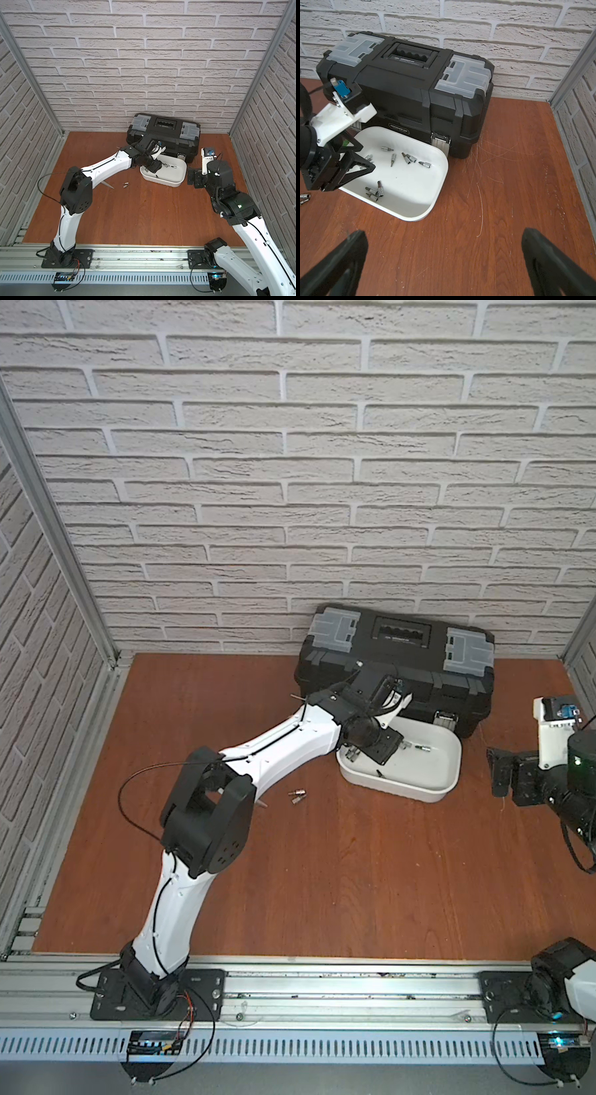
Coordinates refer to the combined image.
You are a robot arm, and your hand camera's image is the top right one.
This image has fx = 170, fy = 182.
The storage box seen at <411, 194>: still ahead of the fingertips after they advance 10 cm in the direction they face? (yes/no)
Yes.
Figure out whether the storage box seen at <411, 194> lies left or right of the hand.
left
